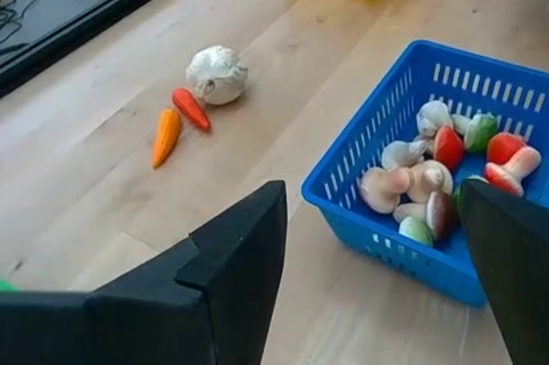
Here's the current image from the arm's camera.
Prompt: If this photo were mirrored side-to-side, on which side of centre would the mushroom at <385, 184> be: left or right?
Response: Left

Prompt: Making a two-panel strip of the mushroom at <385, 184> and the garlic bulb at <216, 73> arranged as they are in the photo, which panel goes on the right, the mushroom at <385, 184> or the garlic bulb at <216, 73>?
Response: The mushroom

